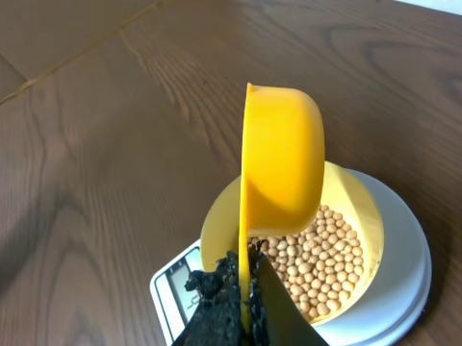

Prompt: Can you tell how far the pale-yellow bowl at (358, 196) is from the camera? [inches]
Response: 8.1 inches.

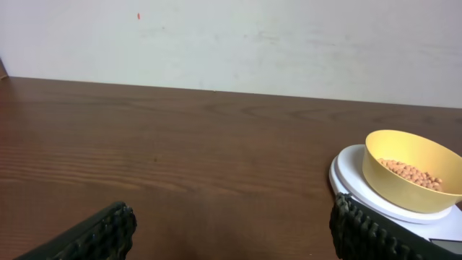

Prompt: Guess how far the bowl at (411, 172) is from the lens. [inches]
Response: 12.3 inches.

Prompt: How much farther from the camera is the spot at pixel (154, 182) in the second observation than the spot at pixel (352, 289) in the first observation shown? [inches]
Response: 4.8 inches.

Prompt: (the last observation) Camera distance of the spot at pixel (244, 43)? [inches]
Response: 21.7 inches.

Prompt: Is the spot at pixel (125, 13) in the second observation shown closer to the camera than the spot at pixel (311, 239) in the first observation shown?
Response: No.

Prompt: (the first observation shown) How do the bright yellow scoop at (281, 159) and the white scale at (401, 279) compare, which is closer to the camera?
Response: The bright yellow scoop.

